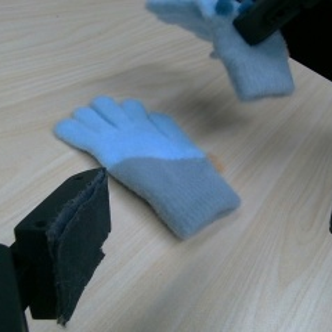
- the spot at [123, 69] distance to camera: 29.7 cm.
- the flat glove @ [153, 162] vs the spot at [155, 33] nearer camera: The flat glove @ [153, 162].
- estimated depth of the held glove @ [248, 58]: 20.0 cm.
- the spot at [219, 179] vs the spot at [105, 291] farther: The spot at [219, 179].
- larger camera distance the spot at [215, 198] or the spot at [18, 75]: The spot at [18, 75].
